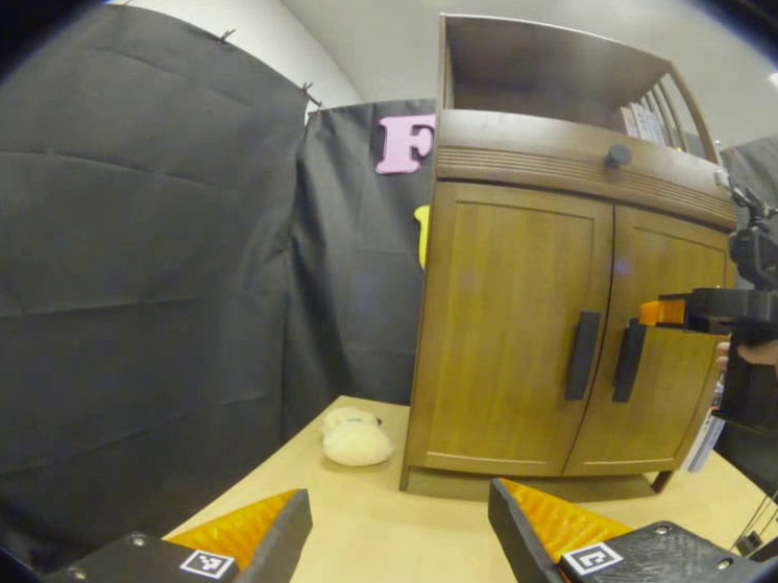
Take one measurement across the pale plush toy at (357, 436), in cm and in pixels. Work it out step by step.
Real size ~ 14.0 cm
Edges: (323, 436), (386, 436)
Size in the image = 386 - 323 = 63 px
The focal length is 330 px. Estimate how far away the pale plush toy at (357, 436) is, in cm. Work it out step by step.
Depth = focal length * real size / size in the image = 330 * 14.0 / 63 = 73.3 cm
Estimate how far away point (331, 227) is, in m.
1.32
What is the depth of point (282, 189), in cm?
128.2
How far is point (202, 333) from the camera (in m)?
0.96
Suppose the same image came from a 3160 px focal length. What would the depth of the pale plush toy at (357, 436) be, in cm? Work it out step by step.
Depth = focal length * real size / size in the image = 3160 * 14.0 / 63 = 702.2 cm
